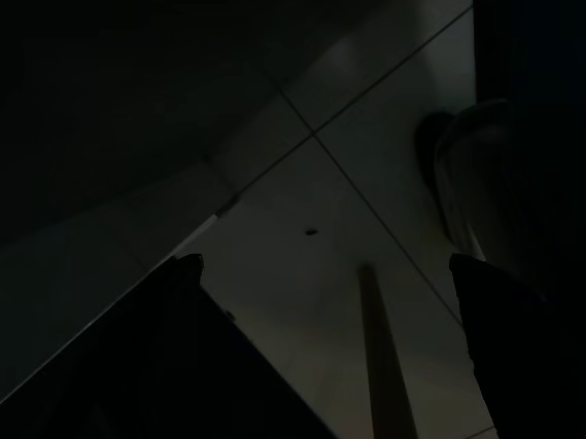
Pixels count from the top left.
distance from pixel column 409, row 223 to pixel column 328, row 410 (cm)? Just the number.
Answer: 37.3
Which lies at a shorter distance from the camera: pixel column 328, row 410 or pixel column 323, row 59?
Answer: pixel column 323, row 59
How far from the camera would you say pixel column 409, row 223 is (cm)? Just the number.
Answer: 61.3
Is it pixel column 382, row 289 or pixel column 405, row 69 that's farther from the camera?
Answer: pixel column 382, row 289
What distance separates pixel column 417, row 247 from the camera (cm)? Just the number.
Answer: 62.1
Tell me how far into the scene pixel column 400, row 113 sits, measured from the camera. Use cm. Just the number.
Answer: 56.5
